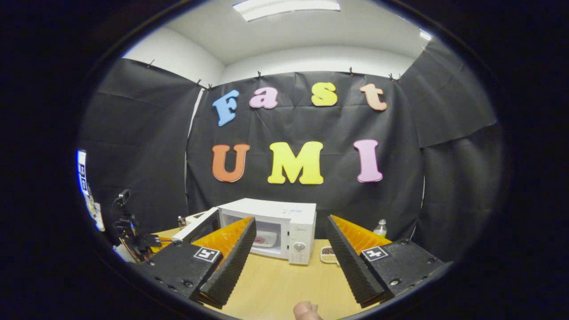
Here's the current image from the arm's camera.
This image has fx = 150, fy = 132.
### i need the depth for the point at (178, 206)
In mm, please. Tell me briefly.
About 885 mm from the camera.

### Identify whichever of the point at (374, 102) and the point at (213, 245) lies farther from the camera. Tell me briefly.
That would be the point at (374, 102).

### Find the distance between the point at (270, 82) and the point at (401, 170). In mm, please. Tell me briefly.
Roughly 1203 mm in a straight line.

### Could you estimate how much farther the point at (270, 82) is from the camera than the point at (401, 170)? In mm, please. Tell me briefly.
About 255 mm.

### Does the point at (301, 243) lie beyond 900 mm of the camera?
No.

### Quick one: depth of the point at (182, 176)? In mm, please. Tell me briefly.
About 915 mm.

